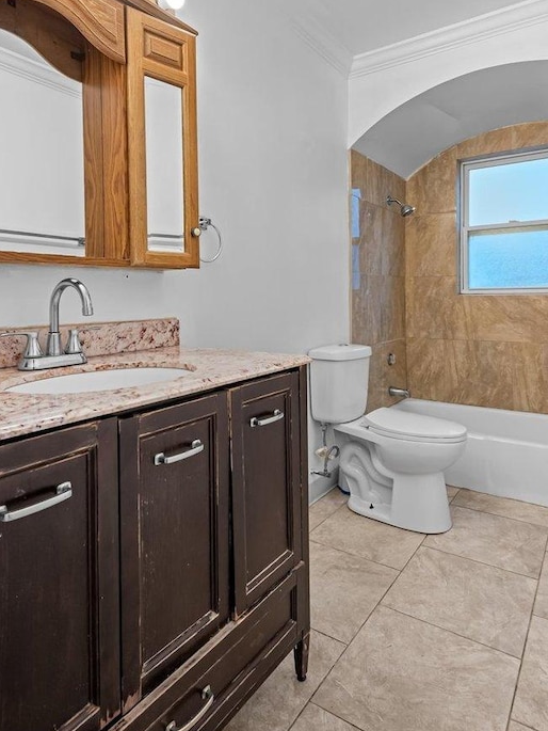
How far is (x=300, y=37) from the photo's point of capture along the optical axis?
2320mm

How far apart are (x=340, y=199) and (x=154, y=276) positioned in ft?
4.83

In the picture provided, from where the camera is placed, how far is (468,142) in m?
3.19

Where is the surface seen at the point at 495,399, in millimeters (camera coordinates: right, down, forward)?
(1512, 230, 3237)

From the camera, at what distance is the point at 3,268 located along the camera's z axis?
130 centimetres

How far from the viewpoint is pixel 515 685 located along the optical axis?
1.41 meters

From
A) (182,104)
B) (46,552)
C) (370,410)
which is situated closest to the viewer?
(46,552)

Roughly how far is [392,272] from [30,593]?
302 cm

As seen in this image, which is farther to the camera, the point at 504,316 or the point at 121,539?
the point at 504,316

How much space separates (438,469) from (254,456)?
1391 mm

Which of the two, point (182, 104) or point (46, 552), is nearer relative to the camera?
point (46, 552)

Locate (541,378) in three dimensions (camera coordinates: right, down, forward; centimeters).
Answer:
(173, 8, 305)

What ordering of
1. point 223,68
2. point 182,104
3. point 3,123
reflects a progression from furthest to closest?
point 223,68
point 182,104
point 3,123

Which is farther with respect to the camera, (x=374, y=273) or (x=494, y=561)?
(x=374, y=273)

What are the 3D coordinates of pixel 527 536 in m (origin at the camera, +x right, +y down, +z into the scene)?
(1.19, 0.80, 2.25)

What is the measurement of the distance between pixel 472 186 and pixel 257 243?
79.4 inches

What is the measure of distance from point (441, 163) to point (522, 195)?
60 centimetres

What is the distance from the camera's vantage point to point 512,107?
108 inches

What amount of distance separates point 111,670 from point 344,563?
135 cm

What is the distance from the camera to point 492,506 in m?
2.58

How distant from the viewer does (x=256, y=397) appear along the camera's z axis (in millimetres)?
1191

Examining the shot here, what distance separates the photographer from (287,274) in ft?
7.61

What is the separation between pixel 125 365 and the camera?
1352 millimetres
